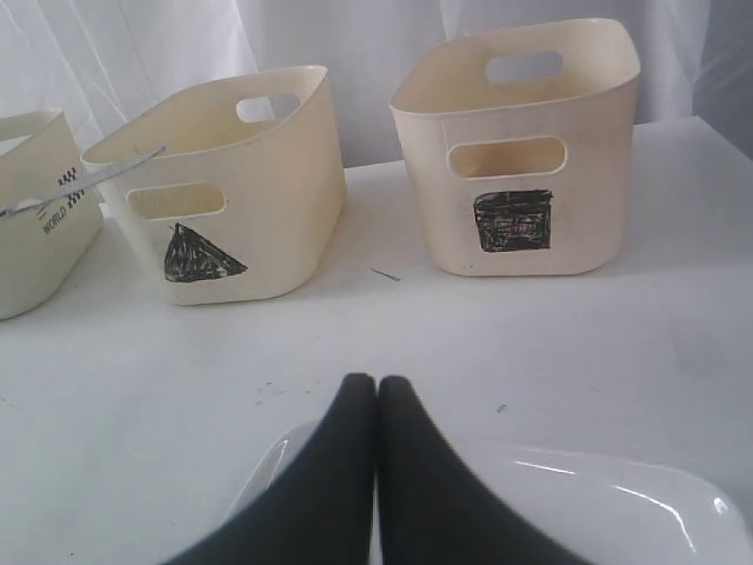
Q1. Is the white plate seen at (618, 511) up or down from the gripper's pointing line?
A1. down

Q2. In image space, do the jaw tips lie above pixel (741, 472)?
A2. yes

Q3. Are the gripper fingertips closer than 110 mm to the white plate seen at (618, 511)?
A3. no

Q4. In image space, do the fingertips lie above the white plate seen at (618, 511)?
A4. yes

